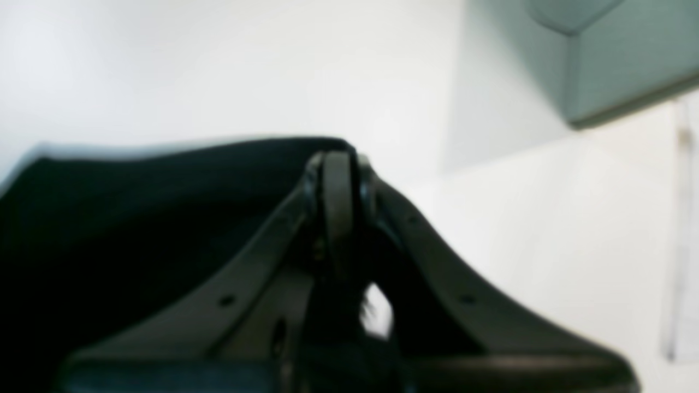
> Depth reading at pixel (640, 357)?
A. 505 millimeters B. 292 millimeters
B
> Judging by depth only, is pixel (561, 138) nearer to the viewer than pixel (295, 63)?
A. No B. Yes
A
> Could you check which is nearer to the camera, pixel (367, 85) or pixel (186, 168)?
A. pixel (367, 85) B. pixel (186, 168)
B
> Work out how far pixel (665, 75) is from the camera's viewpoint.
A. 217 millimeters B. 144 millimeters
A
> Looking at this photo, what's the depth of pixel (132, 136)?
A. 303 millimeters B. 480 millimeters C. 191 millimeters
C
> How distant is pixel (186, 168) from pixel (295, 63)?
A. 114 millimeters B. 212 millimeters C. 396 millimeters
A
